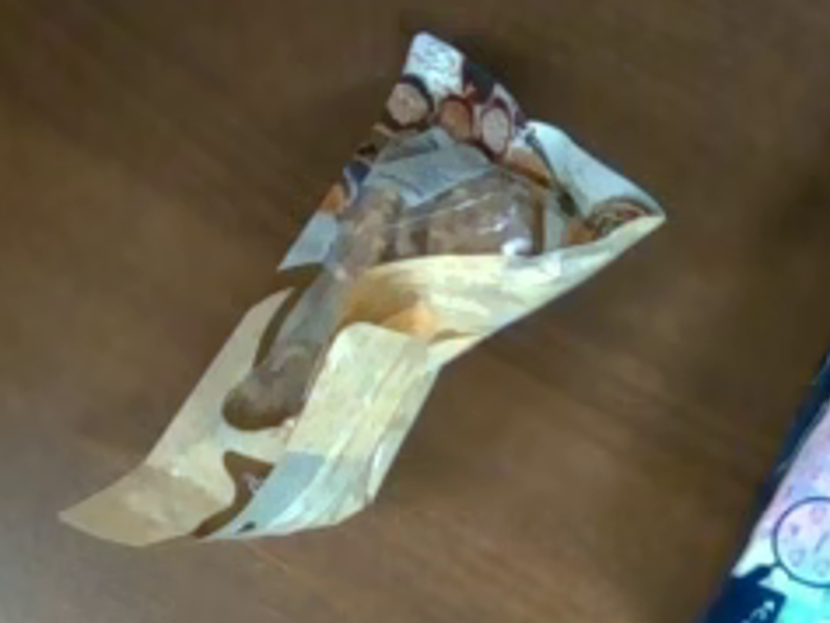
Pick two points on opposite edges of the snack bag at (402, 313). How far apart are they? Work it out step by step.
True size ≈ 16.7 cm
Opposite edges: (240, 534), (543, 122)
Size in the image = √((543 - 240)² + (534 - 122)²) = 511 px
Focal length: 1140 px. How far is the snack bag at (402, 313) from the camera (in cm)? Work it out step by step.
Depth = focal length × true size / size in the image = 1140 × 16.7 / 511 = 37.3 cm
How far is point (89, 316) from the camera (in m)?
0.438
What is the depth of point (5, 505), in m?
0.433
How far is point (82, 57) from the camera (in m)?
0.450
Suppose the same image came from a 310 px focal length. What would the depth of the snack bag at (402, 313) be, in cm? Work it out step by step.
Depth = focal length × true size / size in the image = 310 × 16.7 / 511 = 10.1 cm
